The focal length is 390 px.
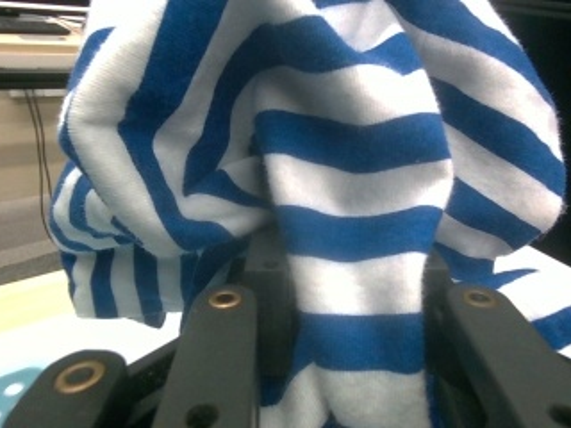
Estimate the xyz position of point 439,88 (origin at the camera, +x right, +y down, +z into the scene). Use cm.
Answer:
(3.5, -2.8, 8.6)

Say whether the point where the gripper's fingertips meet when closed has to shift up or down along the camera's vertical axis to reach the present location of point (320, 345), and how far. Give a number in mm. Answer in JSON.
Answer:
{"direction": "down", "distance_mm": 19}

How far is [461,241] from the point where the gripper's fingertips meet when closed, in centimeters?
3.7

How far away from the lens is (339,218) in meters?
0.08

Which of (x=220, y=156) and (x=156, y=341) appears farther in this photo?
(x=156, y=341)

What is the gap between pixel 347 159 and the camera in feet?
0.26

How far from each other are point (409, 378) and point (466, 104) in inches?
2.36

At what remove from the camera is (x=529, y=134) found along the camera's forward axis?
0.08m

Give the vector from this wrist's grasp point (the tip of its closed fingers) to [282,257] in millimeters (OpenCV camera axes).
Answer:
(-12, 2, -31)

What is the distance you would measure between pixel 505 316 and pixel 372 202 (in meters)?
0.03

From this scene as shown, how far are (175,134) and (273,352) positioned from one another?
0.05m

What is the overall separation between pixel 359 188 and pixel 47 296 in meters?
0.45

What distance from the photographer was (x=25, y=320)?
394 millimetres

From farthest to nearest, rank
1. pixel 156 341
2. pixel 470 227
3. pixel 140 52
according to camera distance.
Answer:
pixel 156 341
pixel 470 227
pixel 140 52

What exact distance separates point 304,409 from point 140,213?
53 mm

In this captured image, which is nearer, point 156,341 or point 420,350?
point 420,350

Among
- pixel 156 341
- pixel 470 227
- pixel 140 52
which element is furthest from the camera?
pixel 156 341

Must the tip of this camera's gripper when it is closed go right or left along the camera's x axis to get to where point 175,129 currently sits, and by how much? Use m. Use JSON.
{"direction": "left", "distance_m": 0.035}

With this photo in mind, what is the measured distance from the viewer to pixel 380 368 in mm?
75

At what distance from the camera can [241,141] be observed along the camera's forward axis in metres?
0.09

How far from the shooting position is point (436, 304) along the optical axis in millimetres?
76

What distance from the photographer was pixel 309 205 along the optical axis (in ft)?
0.26

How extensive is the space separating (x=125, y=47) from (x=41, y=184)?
1.44 metres

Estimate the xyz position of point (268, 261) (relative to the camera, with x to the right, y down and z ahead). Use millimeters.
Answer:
(-4, 10, 81)

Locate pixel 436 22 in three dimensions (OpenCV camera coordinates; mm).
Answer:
(32, -41, 81)

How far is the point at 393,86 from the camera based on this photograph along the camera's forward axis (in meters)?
0.07

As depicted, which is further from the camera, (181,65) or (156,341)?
(156,341)
